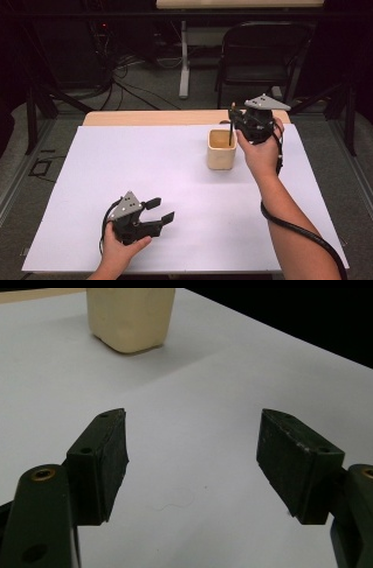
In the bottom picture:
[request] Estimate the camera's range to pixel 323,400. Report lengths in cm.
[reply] 32.3 cm
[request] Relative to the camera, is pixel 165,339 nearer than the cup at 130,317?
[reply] no
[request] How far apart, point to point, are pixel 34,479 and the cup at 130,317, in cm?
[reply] 24.3 cm
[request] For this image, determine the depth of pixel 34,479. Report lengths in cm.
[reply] 6.8 cm
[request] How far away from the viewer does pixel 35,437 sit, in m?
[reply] 0.187 m
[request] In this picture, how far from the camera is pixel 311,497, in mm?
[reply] 82 mm
